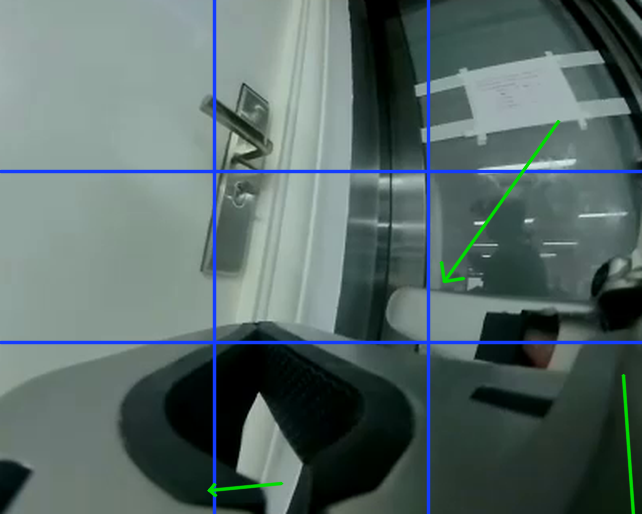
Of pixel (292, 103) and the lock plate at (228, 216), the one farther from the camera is pixel (292, 103).
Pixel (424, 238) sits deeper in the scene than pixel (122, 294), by 44.2 cm.
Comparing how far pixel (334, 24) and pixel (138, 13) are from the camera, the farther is pixel (334, 24).
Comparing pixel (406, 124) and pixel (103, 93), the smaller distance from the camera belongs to pixel (103, 93).
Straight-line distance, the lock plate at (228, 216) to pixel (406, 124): 66.5 cm.
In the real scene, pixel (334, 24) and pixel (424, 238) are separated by 74.0 cm, point to point.
